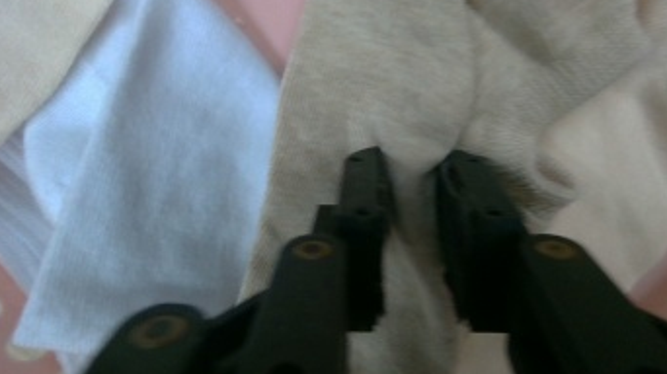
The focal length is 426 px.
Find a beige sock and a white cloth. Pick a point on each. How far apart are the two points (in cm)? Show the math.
Beige sock: pixel (506, 41), depth ≈ 9.9 cm
White cloth: pixel (157, 129), depth ≈ 9.7 cm
Difference in the image plane ≈ 8.3 cm
Depth difference = 9.9 − 9.7 = 0.2 cm
Distance = √(difference in the image plane² + depth difference²) = √(8.3² + 0.2²) = 8.3 cm
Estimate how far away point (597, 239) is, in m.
0.111
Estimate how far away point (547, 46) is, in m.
0.099
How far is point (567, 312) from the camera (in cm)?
5.6
